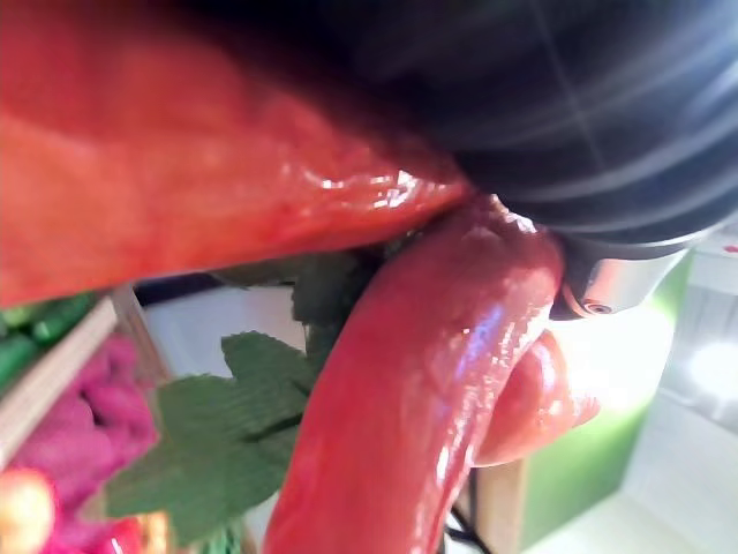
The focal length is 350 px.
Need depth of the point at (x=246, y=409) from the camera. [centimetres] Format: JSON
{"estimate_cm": 11.2}
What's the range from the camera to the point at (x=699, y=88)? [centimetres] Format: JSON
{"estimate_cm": 5.2}
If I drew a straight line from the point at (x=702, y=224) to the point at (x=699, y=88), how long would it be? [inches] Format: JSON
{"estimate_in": 1.4}
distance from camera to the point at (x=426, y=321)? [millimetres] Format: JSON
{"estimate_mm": 74}
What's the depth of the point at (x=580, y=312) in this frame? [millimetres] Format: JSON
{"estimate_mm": 122}
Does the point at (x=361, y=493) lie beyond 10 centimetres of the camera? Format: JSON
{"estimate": false}
